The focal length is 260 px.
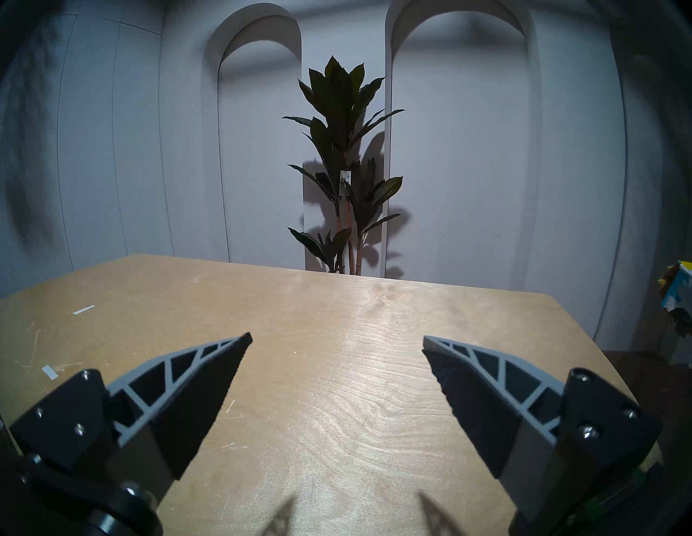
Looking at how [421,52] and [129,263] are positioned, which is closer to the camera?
[129,263]

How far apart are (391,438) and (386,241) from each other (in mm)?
1567

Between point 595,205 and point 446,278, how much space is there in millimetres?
905

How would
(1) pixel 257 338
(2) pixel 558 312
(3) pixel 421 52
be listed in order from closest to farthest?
(1) pixel 257 338 < (2) pixel 558 312 < (3) pixel 421 52

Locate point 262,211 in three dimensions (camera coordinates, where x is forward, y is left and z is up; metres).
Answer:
(1.949, 0.576, 0.416)

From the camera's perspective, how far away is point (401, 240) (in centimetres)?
168.7

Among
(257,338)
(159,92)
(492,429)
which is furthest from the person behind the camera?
(159,92)

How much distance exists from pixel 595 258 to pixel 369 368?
1579 mm

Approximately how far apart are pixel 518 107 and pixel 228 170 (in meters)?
1.969

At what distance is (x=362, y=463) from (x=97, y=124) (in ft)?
7.240

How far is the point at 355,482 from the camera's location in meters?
0.169

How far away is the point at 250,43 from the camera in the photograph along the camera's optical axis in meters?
1.631

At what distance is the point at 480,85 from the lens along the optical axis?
130.0 cm

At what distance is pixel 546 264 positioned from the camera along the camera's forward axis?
4.135ft

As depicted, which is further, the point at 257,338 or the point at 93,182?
the point at 93,182

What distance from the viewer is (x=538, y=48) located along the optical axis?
3.282ft

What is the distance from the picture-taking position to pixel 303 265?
195.9cm

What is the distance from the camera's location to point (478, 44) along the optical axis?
123.2 cm

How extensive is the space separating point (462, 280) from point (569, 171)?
2.747 ft

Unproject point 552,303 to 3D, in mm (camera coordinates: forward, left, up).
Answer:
(435, -390, -68)

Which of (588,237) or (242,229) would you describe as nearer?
(588,237)

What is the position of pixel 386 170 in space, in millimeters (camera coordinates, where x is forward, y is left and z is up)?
(1502, -273, 557)

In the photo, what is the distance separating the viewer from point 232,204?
202.0 centimetres
